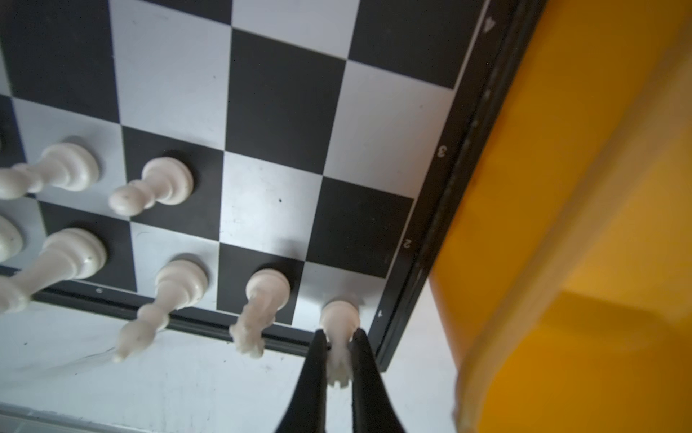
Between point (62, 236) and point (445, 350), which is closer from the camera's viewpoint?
point (62, 236)

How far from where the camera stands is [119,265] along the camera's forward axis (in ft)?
0.345

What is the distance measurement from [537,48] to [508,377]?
0.117 m

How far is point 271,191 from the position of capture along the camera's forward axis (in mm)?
90

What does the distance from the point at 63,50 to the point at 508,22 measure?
0.136 meters

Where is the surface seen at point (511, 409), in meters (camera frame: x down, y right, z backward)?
(0.073, 0.066, -0.092)

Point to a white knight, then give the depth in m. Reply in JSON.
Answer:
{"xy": [262, 300], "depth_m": 0.091}

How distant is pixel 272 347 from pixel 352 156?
9.4cm

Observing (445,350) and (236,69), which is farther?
(445,350)

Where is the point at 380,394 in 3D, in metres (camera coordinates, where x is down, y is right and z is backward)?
(0.046, 0.011, -0.063)

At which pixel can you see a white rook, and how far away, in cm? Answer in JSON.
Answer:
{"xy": [339, 318], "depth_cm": 10.3}

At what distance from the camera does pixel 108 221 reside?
0.097m

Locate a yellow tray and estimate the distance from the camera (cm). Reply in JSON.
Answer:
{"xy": [580, 224], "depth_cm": 4.3}

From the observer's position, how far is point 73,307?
0.370 feet

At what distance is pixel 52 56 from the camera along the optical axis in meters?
0.076

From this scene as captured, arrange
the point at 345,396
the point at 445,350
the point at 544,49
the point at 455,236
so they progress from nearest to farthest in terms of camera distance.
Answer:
the point at 544,49 < the point at 455,236 < the point at 445,350 < the point at 345,396

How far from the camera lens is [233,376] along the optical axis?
0.160 meters

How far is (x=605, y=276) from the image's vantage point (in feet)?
0.394

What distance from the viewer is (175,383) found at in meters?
0.164

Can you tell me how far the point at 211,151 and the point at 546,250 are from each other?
0.318 ft
